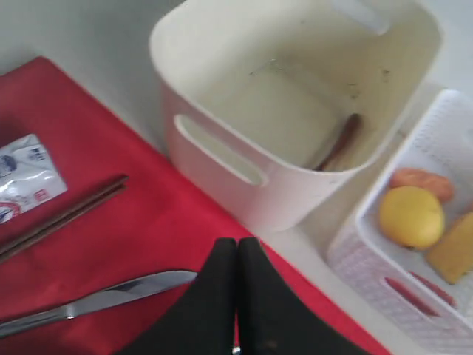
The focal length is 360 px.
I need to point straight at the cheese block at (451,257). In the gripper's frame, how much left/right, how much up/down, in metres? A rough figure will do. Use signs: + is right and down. 0.20, 0.13
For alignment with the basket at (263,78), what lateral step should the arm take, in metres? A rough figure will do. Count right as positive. 0.04
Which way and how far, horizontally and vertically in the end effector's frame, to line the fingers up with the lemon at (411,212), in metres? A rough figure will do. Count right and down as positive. 0.16, 0.08
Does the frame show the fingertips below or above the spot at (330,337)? above
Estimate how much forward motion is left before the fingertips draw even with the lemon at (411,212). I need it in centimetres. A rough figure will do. 19
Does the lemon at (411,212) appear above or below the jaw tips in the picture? above
